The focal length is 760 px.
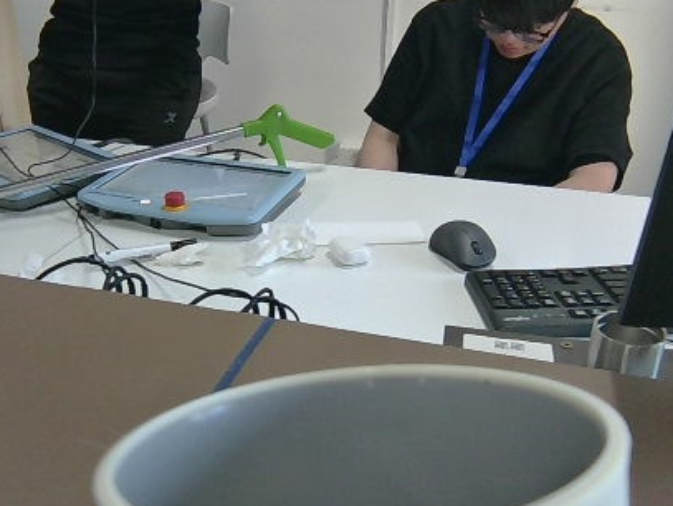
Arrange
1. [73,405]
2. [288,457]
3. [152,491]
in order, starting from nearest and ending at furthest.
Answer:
[152,491] → [288,457] → [73,405]

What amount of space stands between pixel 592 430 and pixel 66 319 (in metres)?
0.607

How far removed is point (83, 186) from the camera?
117.3 cm

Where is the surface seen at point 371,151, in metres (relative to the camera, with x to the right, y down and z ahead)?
(0.072, -0.213, 1.609)

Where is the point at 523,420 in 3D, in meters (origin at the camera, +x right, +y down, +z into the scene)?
(0.035, 0.032, 0.145)

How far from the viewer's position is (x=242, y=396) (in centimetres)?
15.3

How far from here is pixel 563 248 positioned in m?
1.058

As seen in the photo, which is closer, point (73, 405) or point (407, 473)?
point (407, 473)

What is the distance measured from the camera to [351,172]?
1.321 metres

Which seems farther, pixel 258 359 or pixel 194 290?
pixel 194 290

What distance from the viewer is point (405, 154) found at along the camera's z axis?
63.11 inches

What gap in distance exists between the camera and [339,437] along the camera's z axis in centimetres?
15.8

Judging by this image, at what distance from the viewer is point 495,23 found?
1.366m

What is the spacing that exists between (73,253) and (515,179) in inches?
34.11

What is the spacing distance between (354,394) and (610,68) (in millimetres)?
1442

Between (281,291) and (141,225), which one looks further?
(141,225)

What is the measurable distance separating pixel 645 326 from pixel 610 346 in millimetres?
32

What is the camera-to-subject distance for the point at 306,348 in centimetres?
63.7

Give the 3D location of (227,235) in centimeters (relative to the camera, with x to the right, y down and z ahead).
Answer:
(-15.2, -2.4, 105.7)

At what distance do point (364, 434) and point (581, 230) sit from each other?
1022 mm

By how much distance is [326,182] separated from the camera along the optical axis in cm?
126.9

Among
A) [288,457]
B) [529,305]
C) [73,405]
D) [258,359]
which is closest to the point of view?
[288,457]

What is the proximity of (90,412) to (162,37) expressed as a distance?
1311 millimetres
